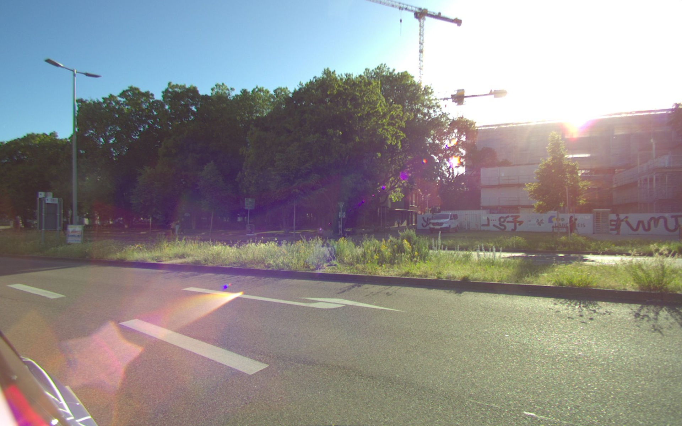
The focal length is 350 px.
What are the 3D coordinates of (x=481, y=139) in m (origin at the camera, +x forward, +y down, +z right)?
(75.16, -14.94, 30.94)

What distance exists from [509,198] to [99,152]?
53884 mm

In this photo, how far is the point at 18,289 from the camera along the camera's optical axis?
26.6 ft

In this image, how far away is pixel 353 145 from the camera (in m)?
29.8

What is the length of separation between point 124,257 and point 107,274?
225cm

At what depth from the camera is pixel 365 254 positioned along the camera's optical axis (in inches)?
426

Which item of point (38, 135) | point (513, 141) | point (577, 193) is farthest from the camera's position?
point (513, 141)

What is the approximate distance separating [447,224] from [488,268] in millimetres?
25887

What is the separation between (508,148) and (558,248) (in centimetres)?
6301

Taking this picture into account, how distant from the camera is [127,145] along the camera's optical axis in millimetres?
45847

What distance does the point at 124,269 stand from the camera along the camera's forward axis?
36.0ft

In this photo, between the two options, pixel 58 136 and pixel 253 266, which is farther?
pixel 58 136

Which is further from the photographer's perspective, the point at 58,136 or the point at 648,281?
the point at 58,136

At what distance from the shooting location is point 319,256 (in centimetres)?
1127

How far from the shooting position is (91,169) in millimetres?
43916

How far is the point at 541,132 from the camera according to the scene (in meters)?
70.8

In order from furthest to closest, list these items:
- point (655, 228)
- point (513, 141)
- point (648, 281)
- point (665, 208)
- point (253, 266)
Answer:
1. point (513, 141)
2. point (665, 208)
3. point (655, 228)
4. point (253, 266)
5. point (648, 281)

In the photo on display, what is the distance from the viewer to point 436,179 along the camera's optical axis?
48675 mm

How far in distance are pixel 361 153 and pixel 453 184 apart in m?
24.7

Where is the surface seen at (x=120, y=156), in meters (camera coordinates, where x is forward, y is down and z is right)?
(44.65, -6.81, -27.06)

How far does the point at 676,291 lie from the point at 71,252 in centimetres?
1809

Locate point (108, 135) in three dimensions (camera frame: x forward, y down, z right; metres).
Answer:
(47.23, -9.85, -30.34)

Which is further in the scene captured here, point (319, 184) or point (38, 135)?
point (38, 135)
